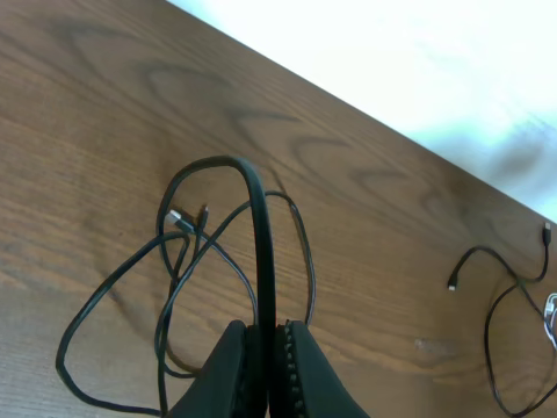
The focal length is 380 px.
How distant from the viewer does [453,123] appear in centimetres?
55.6

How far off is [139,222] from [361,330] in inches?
12.21

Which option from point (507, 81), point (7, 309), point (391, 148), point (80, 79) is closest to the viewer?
point (7, 309)

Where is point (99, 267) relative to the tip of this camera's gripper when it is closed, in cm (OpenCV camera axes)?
(-16.9, 2.2, 26.1)

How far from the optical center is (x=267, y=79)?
49.6 cm

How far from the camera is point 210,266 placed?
0.411 m

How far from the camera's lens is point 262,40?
47.7cm

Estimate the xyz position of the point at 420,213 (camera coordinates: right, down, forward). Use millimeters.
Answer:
(222, 6, 595)

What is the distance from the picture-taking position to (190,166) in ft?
1.382

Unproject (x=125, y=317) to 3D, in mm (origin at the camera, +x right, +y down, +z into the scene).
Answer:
(-148, 105, 359)

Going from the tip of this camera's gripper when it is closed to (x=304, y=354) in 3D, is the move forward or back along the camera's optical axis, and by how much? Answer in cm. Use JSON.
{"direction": "back", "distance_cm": 2.0}

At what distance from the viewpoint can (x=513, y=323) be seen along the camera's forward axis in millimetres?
657

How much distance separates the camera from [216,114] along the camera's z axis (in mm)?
450

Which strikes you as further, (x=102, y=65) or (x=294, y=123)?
(x=294, y=123)

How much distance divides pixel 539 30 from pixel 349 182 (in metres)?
0.265

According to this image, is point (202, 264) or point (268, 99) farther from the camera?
point (268, 99)

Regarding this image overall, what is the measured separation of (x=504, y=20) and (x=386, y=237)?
0.293 meters

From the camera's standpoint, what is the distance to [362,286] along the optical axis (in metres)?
0.510

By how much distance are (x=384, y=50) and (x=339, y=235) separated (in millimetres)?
236

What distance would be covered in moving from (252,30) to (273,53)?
0.044 m

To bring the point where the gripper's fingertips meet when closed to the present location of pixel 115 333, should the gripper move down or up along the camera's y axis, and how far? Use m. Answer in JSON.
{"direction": "down", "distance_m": 0.084}

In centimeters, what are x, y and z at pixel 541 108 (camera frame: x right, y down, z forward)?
(34.2, -13.1, 49.5)

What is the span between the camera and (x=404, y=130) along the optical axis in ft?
1.961

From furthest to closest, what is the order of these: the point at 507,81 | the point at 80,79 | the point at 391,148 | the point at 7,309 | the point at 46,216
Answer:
the point at 391,148 → the point at 507,81 → the point at 80,79 → the point at 46,216 → the point at 7,309

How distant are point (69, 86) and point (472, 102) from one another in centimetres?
49.2

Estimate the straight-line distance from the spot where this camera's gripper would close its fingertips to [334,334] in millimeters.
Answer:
405
